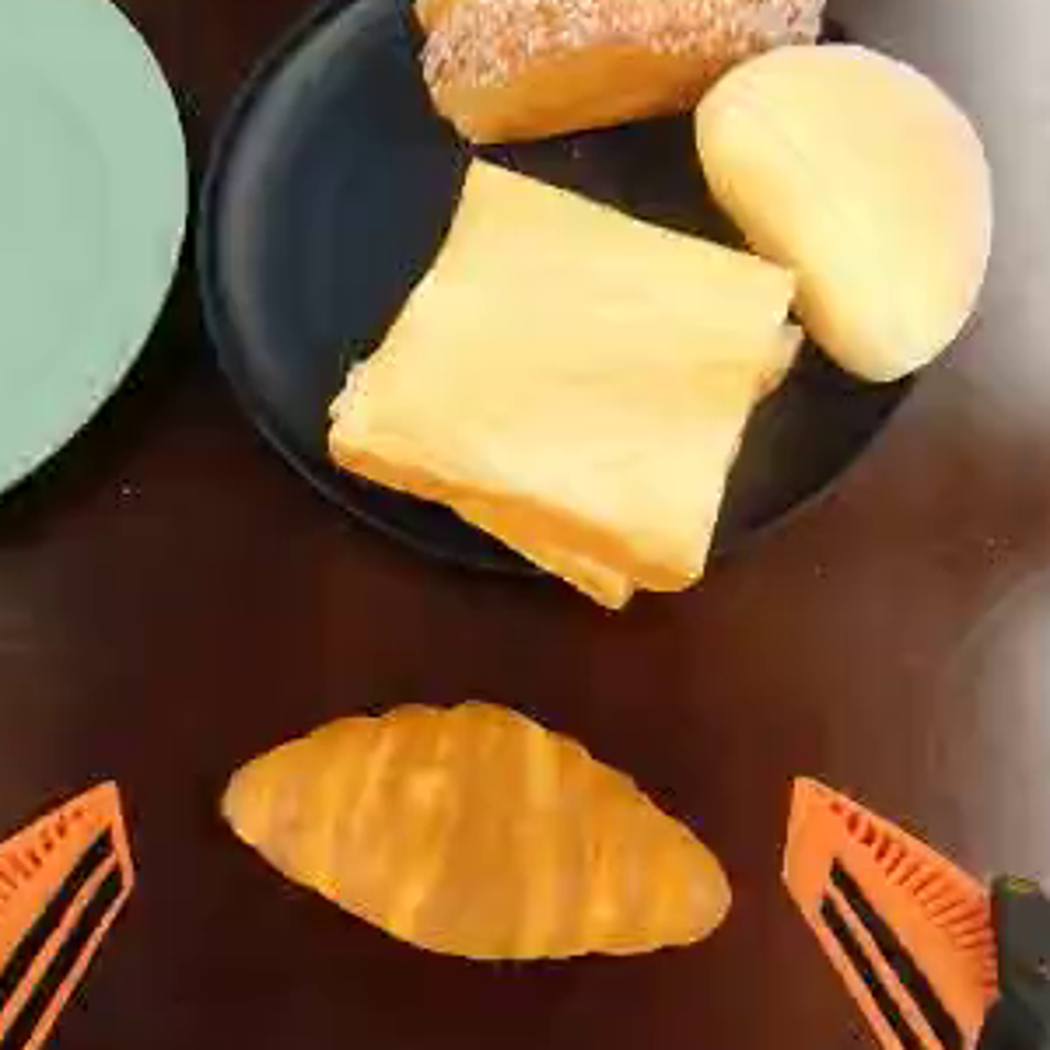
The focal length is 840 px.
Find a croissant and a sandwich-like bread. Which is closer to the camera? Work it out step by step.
Croissant: at (460, 827), depth ≈ 21.6 cm
Sandwich-like bread: at (848, 169), depth ≈ 24.4 cm
Depths: 21.6 < 24.4
Closer: croissant
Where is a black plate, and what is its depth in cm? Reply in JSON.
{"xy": [334, 176], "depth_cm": 30.4}
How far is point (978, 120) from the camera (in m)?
0.309
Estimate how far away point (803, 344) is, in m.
0.282
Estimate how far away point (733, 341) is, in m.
0.243
